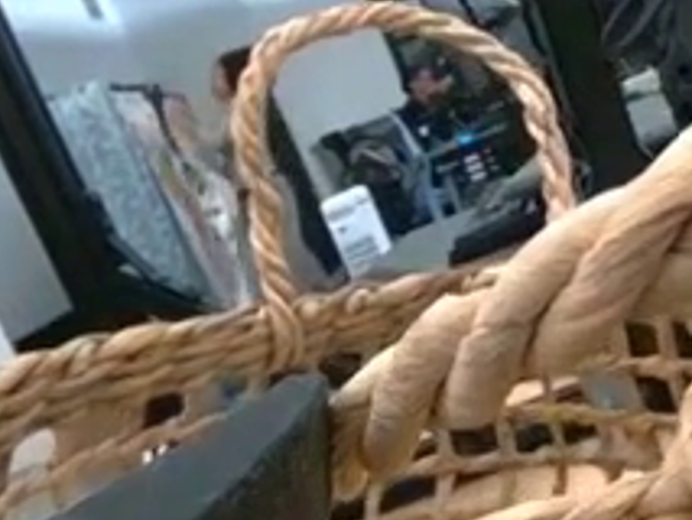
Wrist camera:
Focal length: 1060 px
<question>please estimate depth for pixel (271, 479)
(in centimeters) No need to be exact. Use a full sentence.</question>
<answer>Relative to the camera, pixel (271, 479) sits at a depth of 9cm.</answer>
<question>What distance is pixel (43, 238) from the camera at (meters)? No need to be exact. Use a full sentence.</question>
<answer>Seen from the camera, pixel (43, 238) lies at a depth of 0.78m.</answer>
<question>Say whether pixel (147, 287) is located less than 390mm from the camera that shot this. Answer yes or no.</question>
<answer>No.</answer>
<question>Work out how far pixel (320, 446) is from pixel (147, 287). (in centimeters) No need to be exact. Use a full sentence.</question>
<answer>Going straight from pixel (320, 446) to pixel (147, 287) covers 71cm.</answer>
